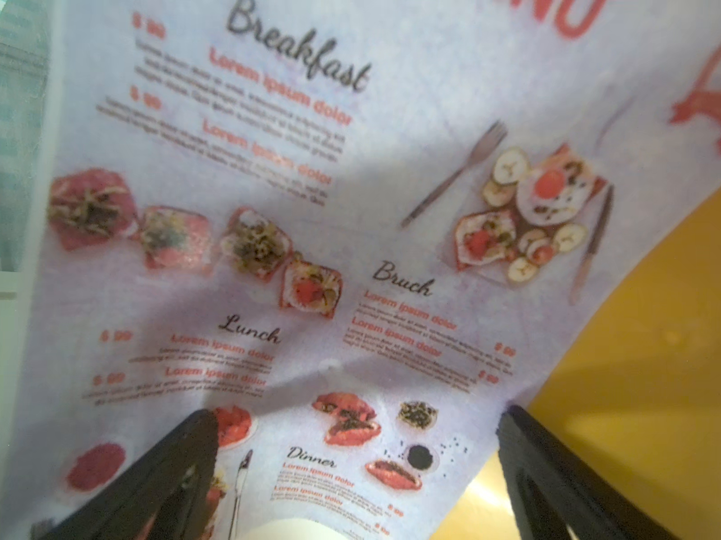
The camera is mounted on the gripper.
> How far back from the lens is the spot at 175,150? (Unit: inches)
About 2.8 in from the camera.
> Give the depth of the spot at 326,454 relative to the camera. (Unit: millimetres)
About 115 mm.
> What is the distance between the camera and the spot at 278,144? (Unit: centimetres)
7.1 cm.
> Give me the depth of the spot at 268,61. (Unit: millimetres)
Its depth is about 63 mm.
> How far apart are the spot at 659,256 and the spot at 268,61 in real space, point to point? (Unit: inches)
Roughly 4.1 in in a straight line.
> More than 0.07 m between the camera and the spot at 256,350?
Yes.
